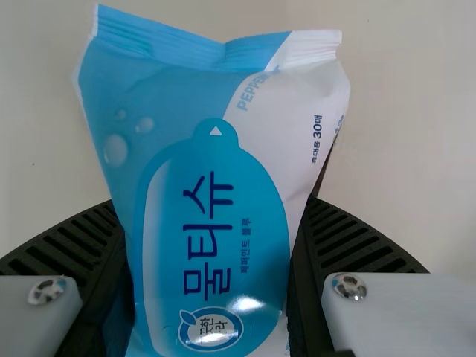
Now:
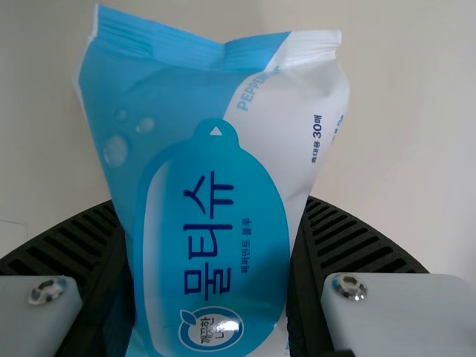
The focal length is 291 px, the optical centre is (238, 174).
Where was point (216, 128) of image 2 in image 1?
moved
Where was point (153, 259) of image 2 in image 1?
moved
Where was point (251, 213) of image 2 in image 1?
moved
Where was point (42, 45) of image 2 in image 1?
out of view
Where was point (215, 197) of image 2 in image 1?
moved
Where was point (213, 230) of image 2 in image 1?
moved
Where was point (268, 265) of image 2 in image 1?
moved
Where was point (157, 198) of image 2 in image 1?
moved
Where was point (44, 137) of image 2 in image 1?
out of view
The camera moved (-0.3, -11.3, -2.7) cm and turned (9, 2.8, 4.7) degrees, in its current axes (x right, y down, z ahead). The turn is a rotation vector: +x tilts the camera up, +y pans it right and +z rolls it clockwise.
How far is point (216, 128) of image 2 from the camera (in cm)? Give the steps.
In image 1: it moved, so can't triangulate
Estimated depth ≈ 7.9 cm
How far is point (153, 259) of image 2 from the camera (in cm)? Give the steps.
In image 1: it moved, so can't triangulate
Estimated depth ≈ 8.3 cm
